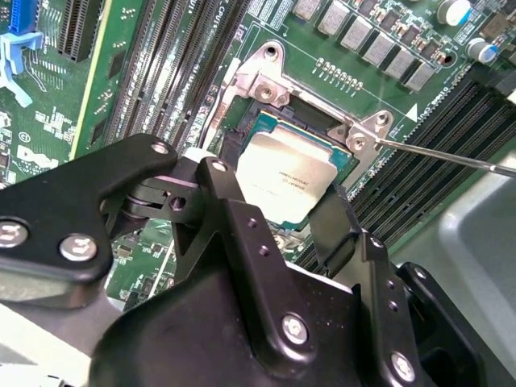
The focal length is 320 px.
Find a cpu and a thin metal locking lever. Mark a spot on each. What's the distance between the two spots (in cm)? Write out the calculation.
Cpu: pixel (285, 171), depth ≈ 14.4 cm
Thin metal locking lever: pixel (451, 157), depth ≈ 10.8 cm
Gap across the image ≈ 5.4 cm
Depth gap = 14.4 - 10.8 = 3.6 cm
Straight-line distance = √(gap across the image² + depth gap²) = √(5.4² + 3.6²) = 6.5 cm
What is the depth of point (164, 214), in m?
0.109
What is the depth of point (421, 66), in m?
0.120
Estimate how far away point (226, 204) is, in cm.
9.0
